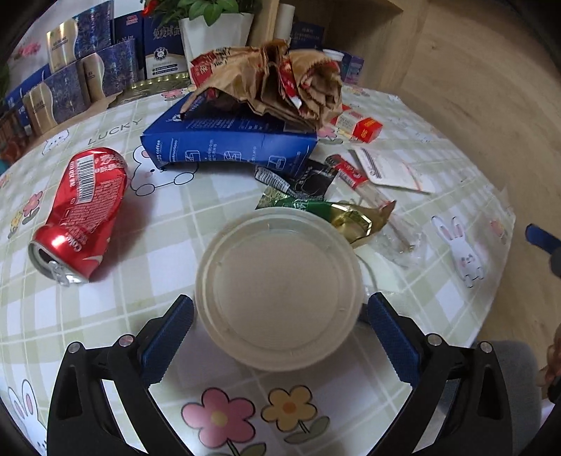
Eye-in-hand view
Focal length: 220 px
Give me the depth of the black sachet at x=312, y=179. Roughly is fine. I'd estimate 18 centimetres.
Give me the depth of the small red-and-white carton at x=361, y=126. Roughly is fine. I'd estimate 26 centimetres.
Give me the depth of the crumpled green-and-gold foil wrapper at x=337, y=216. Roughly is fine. I'd estimate 14 centimetres.
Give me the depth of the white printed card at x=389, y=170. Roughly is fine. I'd estimate 22 centimetres.
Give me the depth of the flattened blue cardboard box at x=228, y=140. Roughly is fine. I'd estimate 15 centimetres.
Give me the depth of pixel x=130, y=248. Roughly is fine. I'd estimate 13 centimetres.
